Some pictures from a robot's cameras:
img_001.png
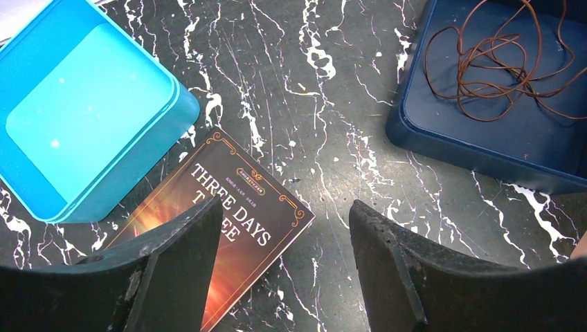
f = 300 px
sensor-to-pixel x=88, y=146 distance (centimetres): 34
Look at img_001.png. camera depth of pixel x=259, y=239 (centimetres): 29
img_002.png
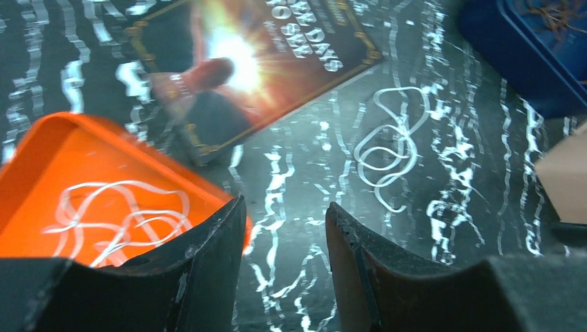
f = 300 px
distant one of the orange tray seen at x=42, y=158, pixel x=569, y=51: pixel x=569, y=51
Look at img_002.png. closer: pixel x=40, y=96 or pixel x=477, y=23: pixel x=40, y=96
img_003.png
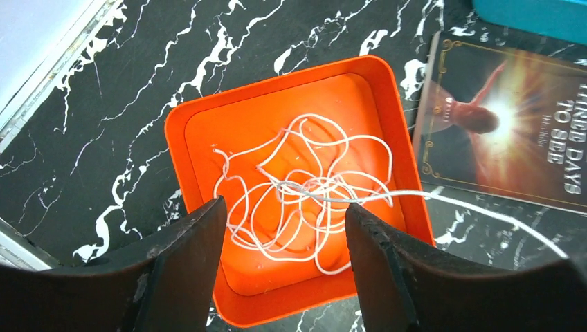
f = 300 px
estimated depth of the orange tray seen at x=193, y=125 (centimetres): 28
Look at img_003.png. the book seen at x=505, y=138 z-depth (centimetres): 29
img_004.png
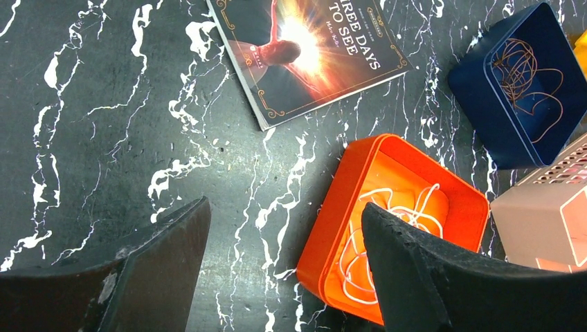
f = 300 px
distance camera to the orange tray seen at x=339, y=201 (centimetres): 31
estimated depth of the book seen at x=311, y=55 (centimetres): 33
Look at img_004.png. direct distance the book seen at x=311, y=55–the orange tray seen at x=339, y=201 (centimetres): 16
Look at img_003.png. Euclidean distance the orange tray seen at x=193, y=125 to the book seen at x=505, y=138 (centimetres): 30
